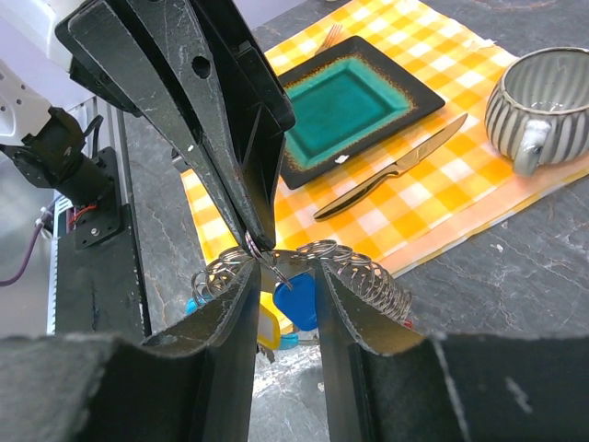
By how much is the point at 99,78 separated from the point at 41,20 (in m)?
0.14

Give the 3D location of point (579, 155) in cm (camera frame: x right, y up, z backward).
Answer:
(26.0, 6.0, -32.3)

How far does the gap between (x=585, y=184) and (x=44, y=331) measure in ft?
2.01

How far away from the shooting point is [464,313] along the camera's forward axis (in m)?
0.30

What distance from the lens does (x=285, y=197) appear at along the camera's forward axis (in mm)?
428

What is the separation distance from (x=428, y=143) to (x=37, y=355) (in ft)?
1.40

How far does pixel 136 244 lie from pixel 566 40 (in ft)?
1.96

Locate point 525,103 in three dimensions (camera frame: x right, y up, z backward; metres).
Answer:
(0.230, 0.117, -0.353)

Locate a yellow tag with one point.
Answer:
[268,326]

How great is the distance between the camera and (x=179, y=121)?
0.503 ft

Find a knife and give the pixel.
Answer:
(396, 168)

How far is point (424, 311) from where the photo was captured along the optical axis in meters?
0.32

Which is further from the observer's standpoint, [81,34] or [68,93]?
[68,93]

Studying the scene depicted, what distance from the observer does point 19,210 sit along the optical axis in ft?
1.97

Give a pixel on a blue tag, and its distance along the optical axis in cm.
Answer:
[296,298], 17.7 cm

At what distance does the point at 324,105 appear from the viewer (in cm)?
48.5

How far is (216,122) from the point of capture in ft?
0.49

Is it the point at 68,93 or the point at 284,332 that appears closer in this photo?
the point at 284,332

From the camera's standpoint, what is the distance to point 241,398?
3.69 inches
